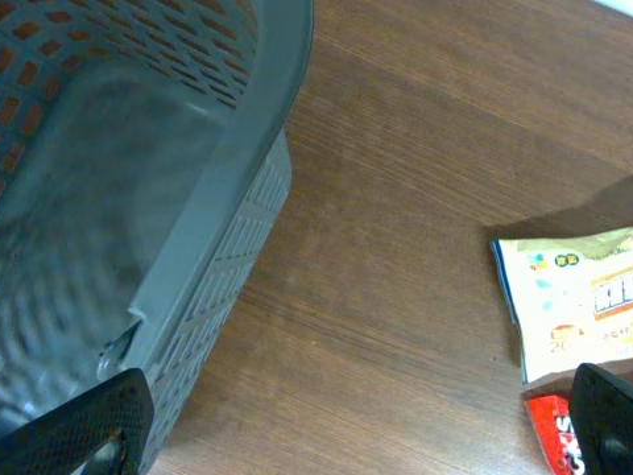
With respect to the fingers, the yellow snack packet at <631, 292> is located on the right.
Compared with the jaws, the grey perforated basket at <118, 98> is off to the left.
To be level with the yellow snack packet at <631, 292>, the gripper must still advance ten inches.
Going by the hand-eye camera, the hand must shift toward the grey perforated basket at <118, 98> up.
